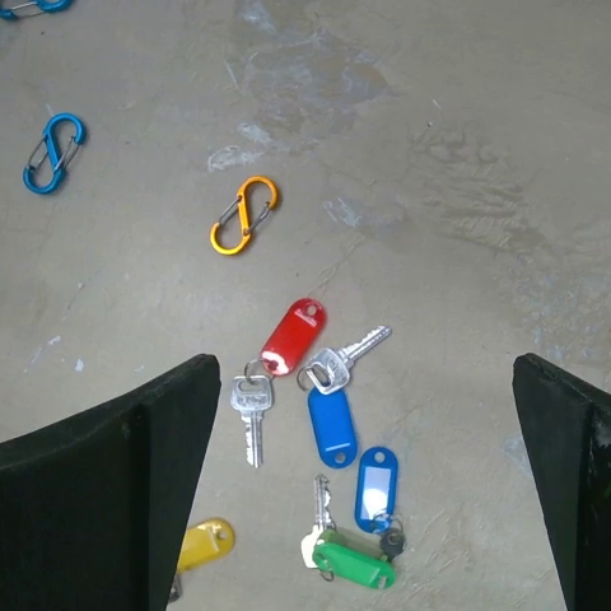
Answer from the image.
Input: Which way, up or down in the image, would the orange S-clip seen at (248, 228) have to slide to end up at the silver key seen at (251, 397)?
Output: down
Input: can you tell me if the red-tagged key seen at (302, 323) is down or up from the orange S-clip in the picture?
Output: down
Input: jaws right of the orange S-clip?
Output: Yes
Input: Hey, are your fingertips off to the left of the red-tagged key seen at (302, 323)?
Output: No
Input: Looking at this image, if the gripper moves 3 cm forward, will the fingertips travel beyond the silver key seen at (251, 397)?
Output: No
